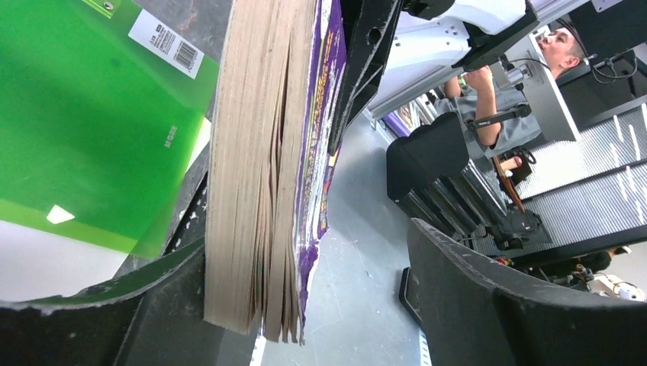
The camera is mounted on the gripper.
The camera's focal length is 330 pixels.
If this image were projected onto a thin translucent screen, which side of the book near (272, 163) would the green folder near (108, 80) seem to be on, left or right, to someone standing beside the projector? left
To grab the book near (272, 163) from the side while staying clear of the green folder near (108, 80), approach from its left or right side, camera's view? right
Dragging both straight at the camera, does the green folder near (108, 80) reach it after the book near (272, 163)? yes
